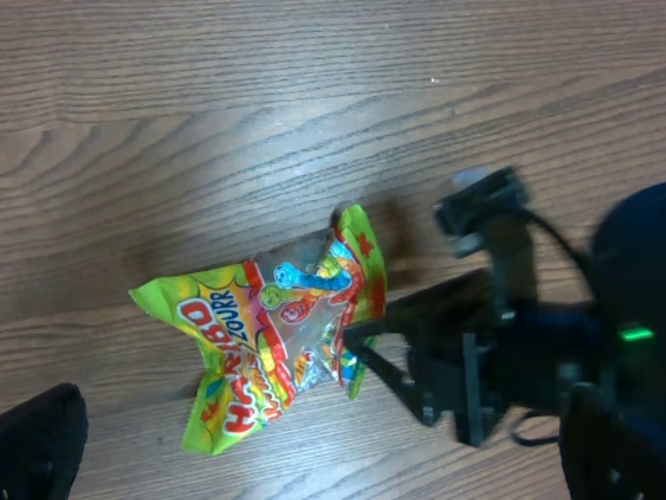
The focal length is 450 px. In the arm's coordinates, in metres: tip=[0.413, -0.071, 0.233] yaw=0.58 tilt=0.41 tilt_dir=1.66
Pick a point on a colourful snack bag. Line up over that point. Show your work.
Colourful snack bag: pixel (264, 310)
Going straight down, the gripper lands at: (252, 271)
Error right in the picture ≈ 0.005 m
Error up in the picture ≈ -0.023 m
Picture right, in the arm's axes = (cos(yaw), sin(yaw)) = (cos(0.58), sin(0.58)) = (0.836, 0.548)
Picture up, in the arm's axes = (-sin(yaw), cos(yaw)) = (-0.548, 0.836)
Move = error right · picture right + error up · picture up = 0.005 · (0.836, 0.548) + (-0.023) · (-0.548, 0.836) = (0.017, -0.016) m
New position = tip + move = (0.413, -0.071) + (0.017, -0.016) = (0.430, -0.087) m
Distance to move = √(0.017² + (-0.016)²) = 0.023 m
Lined up before the move (within 0.02 m)? 0.023 ≥ 0.02, so no
